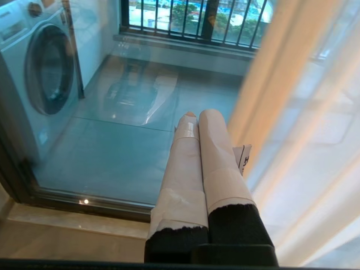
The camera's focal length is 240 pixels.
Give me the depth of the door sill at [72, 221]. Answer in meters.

1.155

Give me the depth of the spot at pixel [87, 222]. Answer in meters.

1.157

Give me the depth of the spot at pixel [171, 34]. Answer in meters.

0.578

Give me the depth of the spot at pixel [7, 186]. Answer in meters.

1.007

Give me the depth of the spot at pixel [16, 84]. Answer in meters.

0.726

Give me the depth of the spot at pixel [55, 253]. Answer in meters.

1.048

